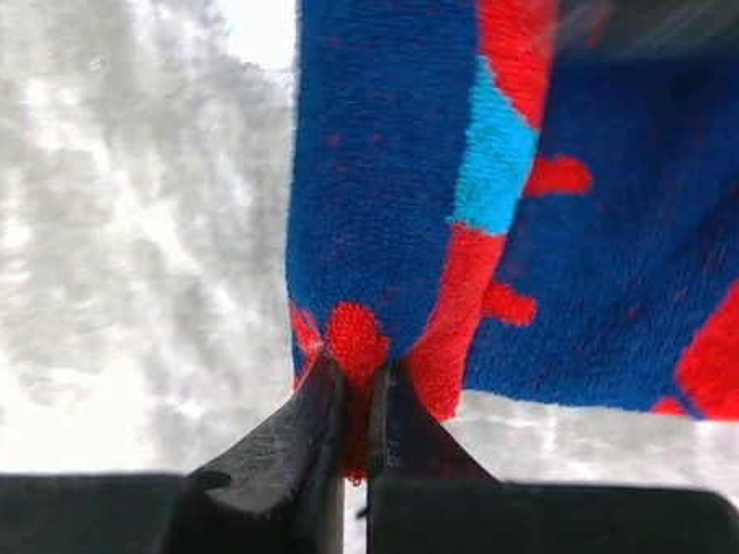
Tell me the distance from the viewpoint to point (x=456, y=520). Give it in mm. Reply in plain English.

In camera coordinates, point (x=456, y=520) has a depth of 32 mm.

Tell me the distance from the viewpoint to point (x=708, y=254). Give it in mm. Reply in plain English.

In camera coordinates, point (x=708, y=254) has a depth of 149 mm.

Tell me the distance from the viewpoint to point (x=404, y=361). Give it in mm. Reply in plain English.

In camera coordinates, point (x=404, y=361) has a depth of 131 mm.

Tell me the distance from the viewpoint to point (x=573, y=61). Give it in mm. Reply in plain English.

In camera coordinates, point (x=573, y=61) has a depth of 140 mm.

Tell me the distance from the viewpoint to point (x=180, y=242). Give it in mm. Reply in plain English.

In camera coordinates, point (x=180, y=242) has a depth of 170 mm.

